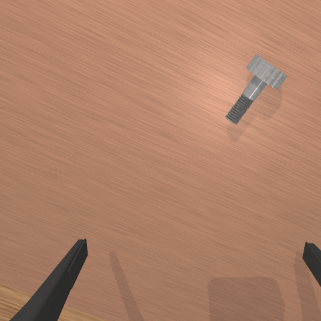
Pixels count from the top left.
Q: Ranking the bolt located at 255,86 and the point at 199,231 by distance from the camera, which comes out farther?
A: point at 199,231
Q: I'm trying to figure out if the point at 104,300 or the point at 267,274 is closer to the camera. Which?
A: point at 267,274
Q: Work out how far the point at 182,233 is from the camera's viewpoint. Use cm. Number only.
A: 15.4
